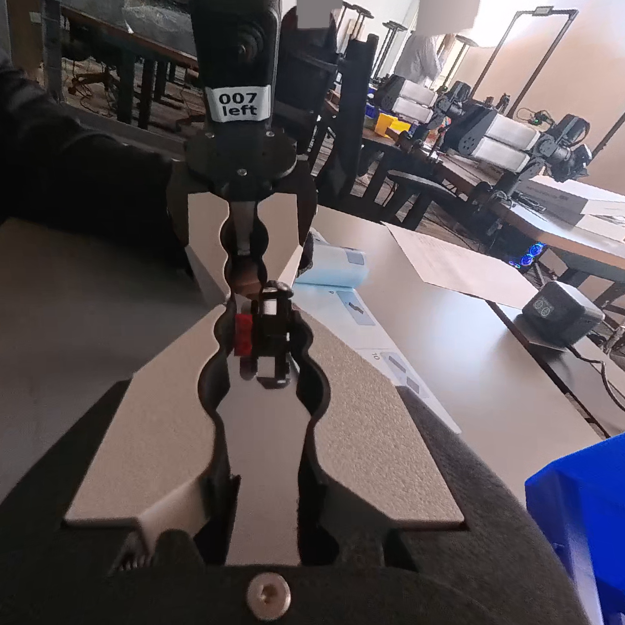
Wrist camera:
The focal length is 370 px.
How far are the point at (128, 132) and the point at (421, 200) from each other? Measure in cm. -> 165 cm
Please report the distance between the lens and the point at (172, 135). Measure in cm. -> 294 cm
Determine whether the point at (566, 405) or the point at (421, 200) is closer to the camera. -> The point at (566, 405)
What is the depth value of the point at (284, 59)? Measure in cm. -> 247 cm
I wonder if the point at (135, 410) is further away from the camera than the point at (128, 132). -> No
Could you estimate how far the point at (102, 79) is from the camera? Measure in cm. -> 300 cm
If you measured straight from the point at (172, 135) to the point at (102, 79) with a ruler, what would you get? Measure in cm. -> 79 cm
